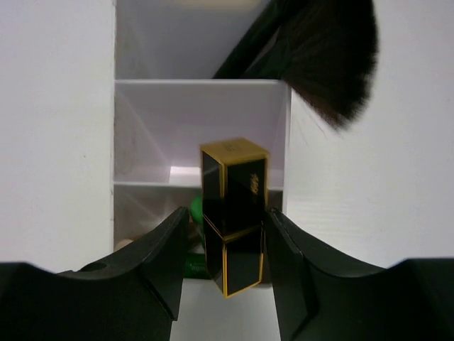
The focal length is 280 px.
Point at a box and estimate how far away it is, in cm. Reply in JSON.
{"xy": [234, 163], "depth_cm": 11.4}
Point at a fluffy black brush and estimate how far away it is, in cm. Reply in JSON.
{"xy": [323, 51], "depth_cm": 11.5}
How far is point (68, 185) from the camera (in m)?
0.252
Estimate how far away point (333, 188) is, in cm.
23.7
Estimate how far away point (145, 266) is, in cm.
7.4
